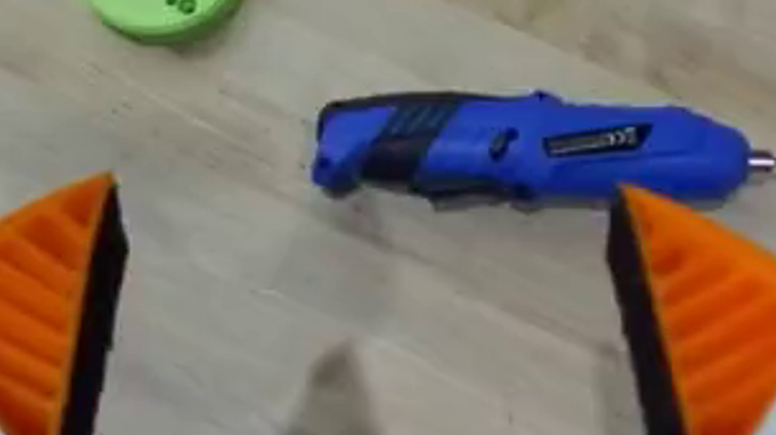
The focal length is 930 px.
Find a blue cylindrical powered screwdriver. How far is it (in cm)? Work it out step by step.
Position in the image: (530, 148)
Opposite edges: (319, 147), (754, 147)
Size in pixels = 754 - 319 = 435 px
Physical size ≈ 20.1 cm
Distance from the camera = focal length × physical size / size in pixels = 930 × 20.1 / 435 = 43.0 cm
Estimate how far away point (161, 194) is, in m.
0.471
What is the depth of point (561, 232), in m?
0.458
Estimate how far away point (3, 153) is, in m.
0.481
